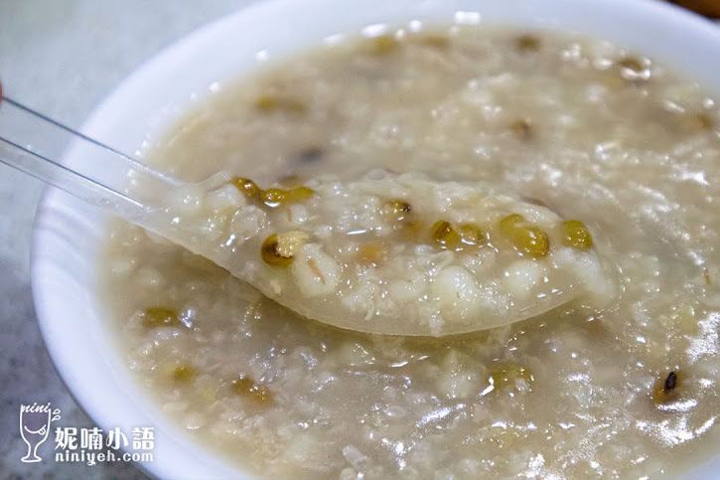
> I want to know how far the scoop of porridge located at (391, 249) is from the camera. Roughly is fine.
17 cm
